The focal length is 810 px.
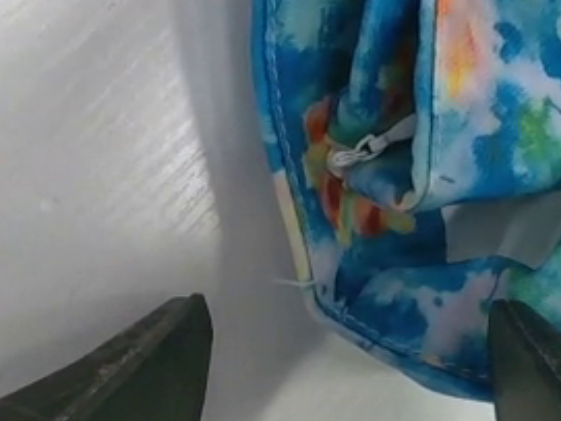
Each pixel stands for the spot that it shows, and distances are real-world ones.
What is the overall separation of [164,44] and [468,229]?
7.1cm

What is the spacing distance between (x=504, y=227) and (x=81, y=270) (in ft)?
0.270

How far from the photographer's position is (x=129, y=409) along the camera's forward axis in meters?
0.106

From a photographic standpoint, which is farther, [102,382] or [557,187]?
[557,187]

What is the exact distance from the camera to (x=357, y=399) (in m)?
0.172

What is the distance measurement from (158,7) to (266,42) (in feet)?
0.065

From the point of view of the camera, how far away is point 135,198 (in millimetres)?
145

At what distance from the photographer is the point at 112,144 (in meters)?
0.142

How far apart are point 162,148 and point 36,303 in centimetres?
3.4

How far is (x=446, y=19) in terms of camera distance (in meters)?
0.135

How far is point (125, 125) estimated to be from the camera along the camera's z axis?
143mm

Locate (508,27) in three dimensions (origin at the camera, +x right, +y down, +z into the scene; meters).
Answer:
(0.042, -0.034, 0.147)

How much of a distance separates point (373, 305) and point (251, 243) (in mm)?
26

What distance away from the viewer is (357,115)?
147 mm

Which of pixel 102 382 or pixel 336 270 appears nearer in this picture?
pixel 102 382

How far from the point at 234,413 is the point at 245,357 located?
0.011m

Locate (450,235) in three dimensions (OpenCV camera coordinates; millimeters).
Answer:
(35, 5, 166)

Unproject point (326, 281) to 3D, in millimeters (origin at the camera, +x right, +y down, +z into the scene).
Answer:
(9, 13, 150)

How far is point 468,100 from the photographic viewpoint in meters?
0.142

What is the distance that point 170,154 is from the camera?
147 mm
